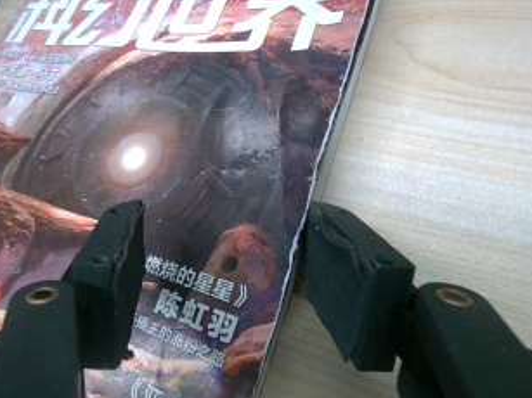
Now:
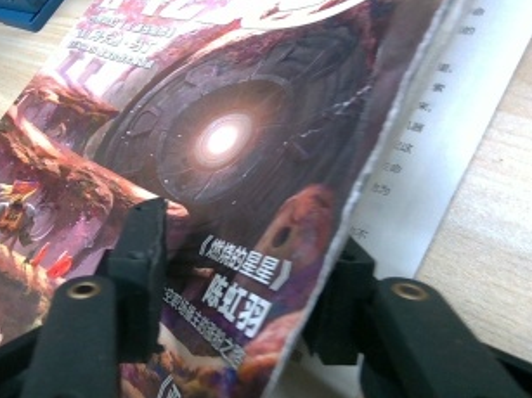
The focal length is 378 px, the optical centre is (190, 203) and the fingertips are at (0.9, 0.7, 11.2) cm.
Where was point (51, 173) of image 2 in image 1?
out of view
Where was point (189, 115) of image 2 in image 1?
[98, 134]
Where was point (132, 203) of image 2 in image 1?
[55, 224]
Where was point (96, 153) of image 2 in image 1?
[12, 181]
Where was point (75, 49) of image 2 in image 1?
out of view
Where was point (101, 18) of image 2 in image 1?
[7, 52]
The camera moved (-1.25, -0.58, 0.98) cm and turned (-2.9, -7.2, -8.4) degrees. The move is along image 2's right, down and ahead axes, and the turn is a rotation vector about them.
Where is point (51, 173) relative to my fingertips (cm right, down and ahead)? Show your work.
Same point in image 1: out of view, so can't triangulate
Depth by eye ≈ 15.5 cm
Right of the camera = (x - centre x) × depth / focal length = (51 - 190) × 15.5 / 378 = -5.7 cm
Down from the camera = (y - centre y) × depth / focal length = (173 - 203) × 15.5 / 378 = -1.2 cm
Offset = (right, down, depth) - fingertips = (-5.7, -1.2, 15.5) - (0.9, 0.7, 11.2) = (-6.6, -1.9, 4.3) cm
Between the fingers? no
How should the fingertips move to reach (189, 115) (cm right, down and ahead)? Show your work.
Same point in image 1: (98, 134)
Lens distortion: small
Corrected for the turn = (98, 134) rotated by (2.9, 7.2, 8.4) degrees = (158, 107)
Shift in x = 158 - 189 = -31 px
Pixels from centre = 158 - 190 = -32 px
Depth = (focal length × move right - pixels from centre × move ahead) / shift = (378 × (-1.25) - (-32) × 0.98) / (-31) = (-472.5 - (-31.36)) / (-31) = -441.14 / (-31) = 14.2 cm
Right of the camera = (x - centre x) × depth / focal length = (189 - 190) × 14.2 / 378 = 0.0 cm
Down from the camera = (y - centre y) × depth / focal length = (115 - 203) × 14.2 / 378 = -3.3 cm
Offset = (right, down, depth) - fingertips = (0.0, -3.3, 14.2) - (0.9, 0.7, 11.2) = (-0.9, -4.0, 3.0) cm
Between the fingers? no
